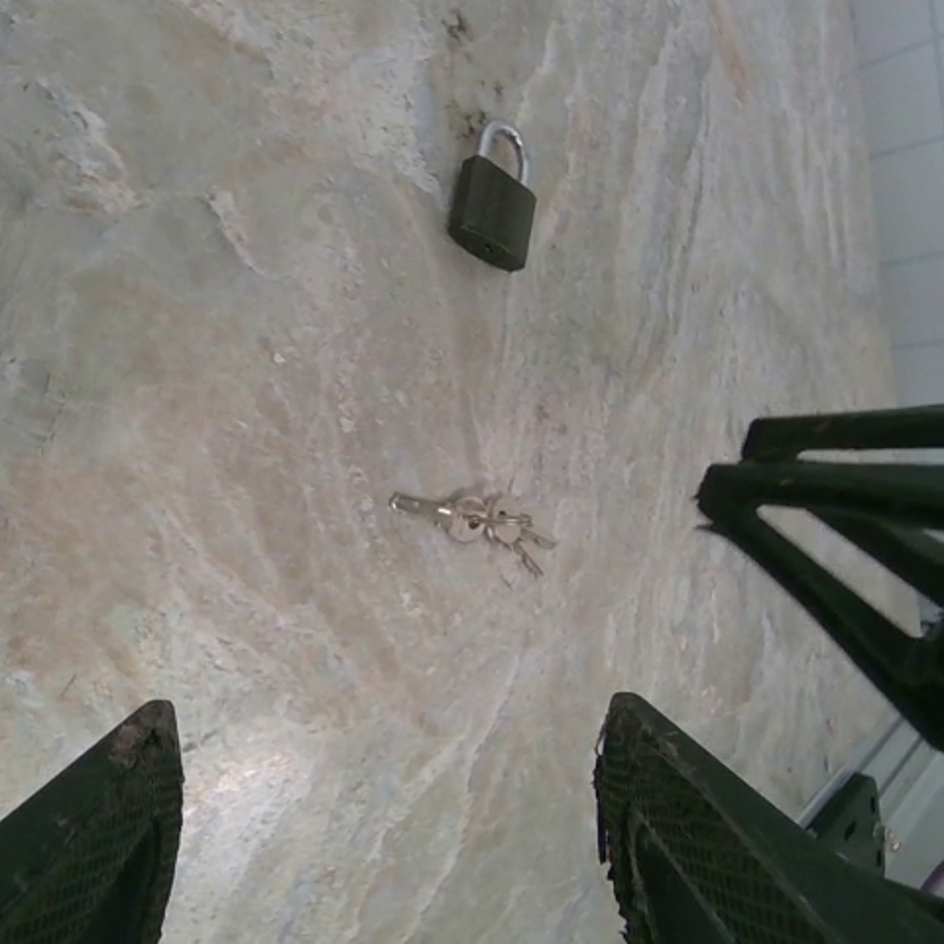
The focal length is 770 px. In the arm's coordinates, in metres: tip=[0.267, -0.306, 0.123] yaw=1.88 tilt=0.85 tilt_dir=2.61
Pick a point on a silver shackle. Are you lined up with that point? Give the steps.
Silver shackle: pixel (492, 128)
Going straight down, the gripper lands at: (76, 634)
Offset right in the image ≈ 0.138 m
Offset up in the image ≈ 0.164 m
Image right, in the arm's axes = (cos(yaw), sin(yaw)) = (cos(1.88), sin(1.88)) = (-0.304, 0.953)
Image up, in the arm's axes = (-sin(yaw), cos(yaw)) = (-0.953, -0.304)
Move = offset right × image right + offset up × image up = 0.138 × (-0.304, 0.953) + 0.164 × (-0.953, -0.304) = (-0.198, 0.082) m
Goal = tip + move = (0.267, -0.306) + (-0.198, 0.082) = (0.069, -0.224) m
Length of the move = √((-0.198)² + 0.082²) = 0.214 m
Lined up (within 0.02 m)? 0.214 ≥ 0.02, so no
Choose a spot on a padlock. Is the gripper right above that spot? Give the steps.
Padlock: pixel (492, 205)
Going straight down, the gripper lands at: (76, 634)
Offset right in the image ≈ 0.133 m
Offset up in the image ≈ 0.133 m
Image right, in the arm's axes = (cos(yaw), sin(yaw)) = (cos(1.88), sin(1.88)) = (-0.304, 0.953)
Image up, in the arm's axes = (-sin(yaw), cos(yaw)) = (-0.953, -0.304)
Move = offset right × image right + offset up × image up = 0.133 × (-0.304, 0.953) + 0.133 × (-0.953, -0.304) = (-0.167, 0.086) m
Goal = tip + move = (0.267, -0.306) + (-0.167, 0.086) = (0.100, -0.220) m
Length of the move = √((-0.167)² + 0.086²) = 0.188 m
Lined up (within 0.02 m)? 0.188 ≥ 0.02, so no
